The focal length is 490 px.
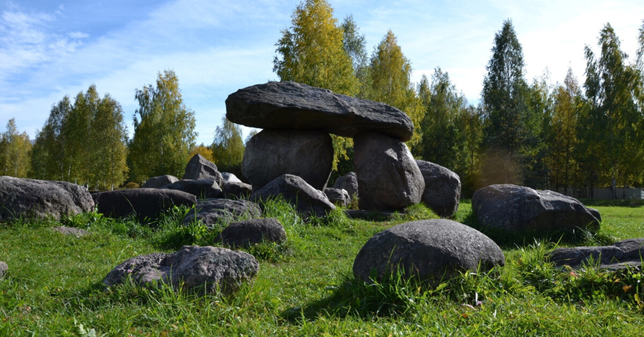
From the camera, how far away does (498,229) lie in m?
10.5

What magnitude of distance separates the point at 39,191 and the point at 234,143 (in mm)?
40082

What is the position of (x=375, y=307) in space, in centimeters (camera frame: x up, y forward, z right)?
(-143, 498, 55)

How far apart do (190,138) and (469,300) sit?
3569cm

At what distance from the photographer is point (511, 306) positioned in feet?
16.0

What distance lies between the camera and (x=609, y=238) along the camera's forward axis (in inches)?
394

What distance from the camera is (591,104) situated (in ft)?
115

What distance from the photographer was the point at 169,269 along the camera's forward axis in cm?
572

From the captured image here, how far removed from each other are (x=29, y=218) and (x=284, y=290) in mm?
6299

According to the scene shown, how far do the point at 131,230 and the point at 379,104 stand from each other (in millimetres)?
7727

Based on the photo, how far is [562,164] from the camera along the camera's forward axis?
132 feet

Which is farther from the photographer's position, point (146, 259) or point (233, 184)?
point (233, 184)

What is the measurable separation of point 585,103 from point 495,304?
36.4m

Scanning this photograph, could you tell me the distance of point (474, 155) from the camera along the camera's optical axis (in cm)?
4559

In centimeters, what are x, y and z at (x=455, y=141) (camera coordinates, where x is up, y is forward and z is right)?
(233, 4262, 1172)

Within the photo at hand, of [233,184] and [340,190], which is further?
[340,190]

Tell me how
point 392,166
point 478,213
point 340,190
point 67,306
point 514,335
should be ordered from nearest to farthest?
point 514,335 → point 67,306 → point 478,213 → point 392,166 → point 340,190

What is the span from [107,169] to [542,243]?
1401 inches

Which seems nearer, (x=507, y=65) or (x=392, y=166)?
(x=392, y=166)

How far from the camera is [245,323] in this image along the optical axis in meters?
4.46

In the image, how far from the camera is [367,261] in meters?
5.50

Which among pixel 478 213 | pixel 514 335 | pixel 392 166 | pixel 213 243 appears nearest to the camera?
pixel 514 335

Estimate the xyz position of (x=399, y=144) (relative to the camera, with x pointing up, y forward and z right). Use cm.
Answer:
(71, 1425, 227)
